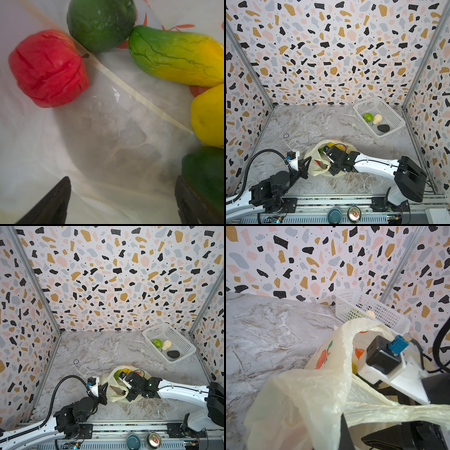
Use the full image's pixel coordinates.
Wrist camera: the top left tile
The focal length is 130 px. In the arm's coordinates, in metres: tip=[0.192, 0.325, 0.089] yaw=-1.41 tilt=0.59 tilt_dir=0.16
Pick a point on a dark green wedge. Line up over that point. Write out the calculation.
Dark green wedge: at (212, 174)
Where the gripper would land: (122, 158)
Gap right in the picture ~ 0.086 m
Gap up in the picture ~ -0.004 m
Picture right, in the arm's axes = (cos(yaw), sin(yaw)) = (cos(-1.41), sin(-1.41)) = (0.160, -0.987)
Picture up, in the arm's axes = (-sin(yaw), cos(yaw)) = (0.987, 0.160)
Move = gap right * picture right + gap up * picture up = 0.086 * (0.160, -0.987) + (-0.004) * (0.987, 0.160) = (0.010, -0.086) m
New position = tip + move = (0.192, 0.325) + (0.010, -0.086) = (0.202, 0.239) m
Distance to move = sqrt(0.010**2 + (-0.086)**2) = 0.087 m
Lined up to begin with (within 0.02 m)? 0.087 >= 0.02, so no
